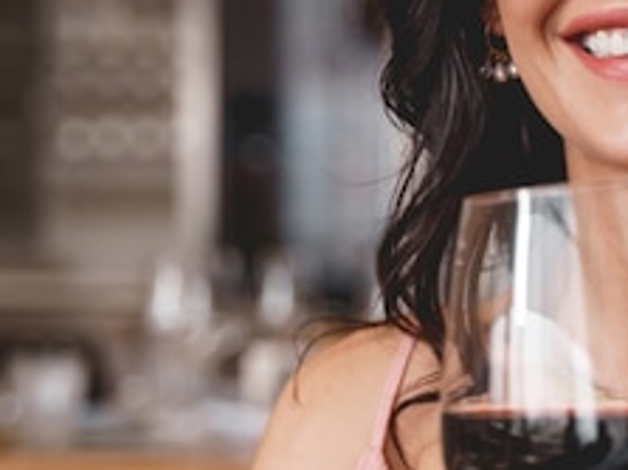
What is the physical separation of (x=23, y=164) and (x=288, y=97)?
3.39 feet

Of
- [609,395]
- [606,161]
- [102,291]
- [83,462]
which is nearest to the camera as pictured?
[609,395]

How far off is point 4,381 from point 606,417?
6.61 metres

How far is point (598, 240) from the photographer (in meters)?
1.03

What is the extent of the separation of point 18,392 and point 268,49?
3849 mm

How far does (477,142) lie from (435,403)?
24 centimetres

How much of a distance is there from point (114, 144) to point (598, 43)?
6.74 meters

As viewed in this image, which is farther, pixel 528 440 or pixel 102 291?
pixel 102 291

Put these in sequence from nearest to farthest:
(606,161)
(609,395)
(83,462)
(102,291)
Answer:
1. (609,395)
2. (606,161)
3. (83,462)
4. (102,291)

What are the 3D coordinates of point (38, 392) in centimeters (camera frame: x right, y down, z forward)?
(-46, 26, 392)

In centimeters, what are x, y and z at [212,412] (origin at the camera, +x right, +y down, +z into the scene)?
(-17, 30, 392)

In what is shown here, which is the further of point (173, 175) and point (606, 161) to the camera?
point (173, 175)

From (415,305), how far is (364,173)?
20.5ft

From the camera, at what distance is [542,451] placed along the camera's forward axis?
3.30ft

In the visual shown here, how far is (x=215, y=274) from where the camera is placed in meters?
4.22

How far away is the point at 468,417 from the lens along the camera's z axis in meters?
1.04

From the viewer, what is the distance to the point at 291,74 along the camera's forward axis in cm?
776

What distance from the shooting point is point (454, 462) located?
3.45 ft

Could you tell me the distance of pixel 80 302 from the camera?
303 inches

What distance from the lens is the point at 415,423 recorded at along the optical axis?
1593 mm

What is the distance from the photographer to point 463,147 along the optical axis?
1.73 meters

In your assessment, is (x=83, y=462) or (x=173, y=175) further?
(x=173, y=175)

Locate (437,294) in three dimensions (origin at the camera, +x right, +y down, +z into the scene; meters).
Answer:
(0.09, 0.04, 1.64)
